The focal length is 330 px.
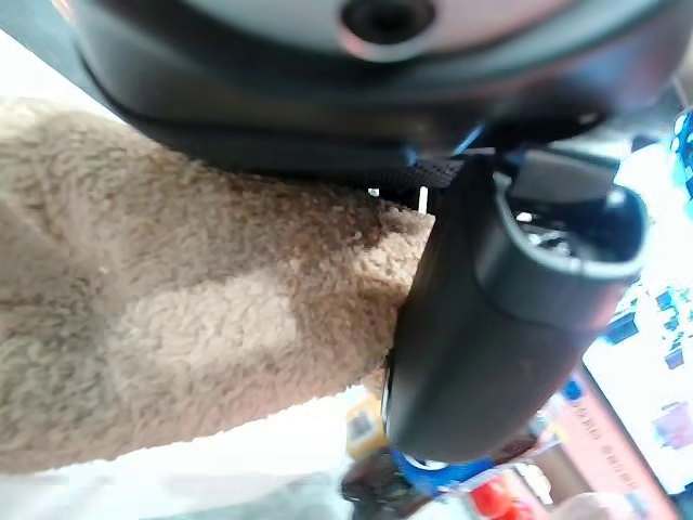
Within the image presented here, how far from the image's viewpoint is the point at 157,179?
6.4 centimetres

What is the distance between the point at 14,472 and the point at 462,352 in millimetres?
80

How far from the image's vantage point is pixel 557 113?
48 mm

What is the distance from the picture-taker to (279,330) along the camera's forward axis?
6.7 centimetres

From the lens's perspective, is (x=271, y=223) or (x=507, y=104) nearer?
(x=507, y=104)

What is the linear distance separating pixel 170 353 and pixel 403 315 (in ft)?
0.15

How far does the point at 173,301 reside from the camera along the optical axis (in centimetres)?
6.4

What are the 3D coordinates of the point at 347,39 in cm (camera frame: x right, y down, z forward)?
(-0.2, -2.8, 4.0)

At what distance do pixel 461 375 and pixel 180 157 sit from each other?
7.0cm

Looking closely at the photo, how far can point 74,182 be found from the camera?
0.06m

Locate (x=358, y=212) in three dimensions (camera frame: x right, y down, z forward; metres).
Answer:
(-0.001, -0.014, 0.077)

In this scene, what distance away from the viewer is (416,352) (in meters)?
0.07

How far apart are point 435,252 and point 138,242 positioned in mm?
57

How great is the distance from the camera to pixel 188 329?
63 millimetres

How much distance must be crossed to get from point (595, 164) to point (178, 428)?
0.280ft

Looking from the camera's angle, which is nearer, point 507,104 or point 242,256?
point 507,104

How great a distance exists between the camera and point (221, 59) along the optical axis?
41 mm

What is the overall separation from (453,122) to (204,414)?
0.227 ft

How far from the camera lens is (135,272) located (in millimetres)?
63

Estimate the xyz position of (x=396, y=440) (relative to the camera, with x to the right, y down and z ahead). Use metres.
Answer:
(0.009, 0.042, 0.084)

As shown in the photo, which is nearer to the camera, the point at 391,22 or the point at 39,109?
the point at 391,22
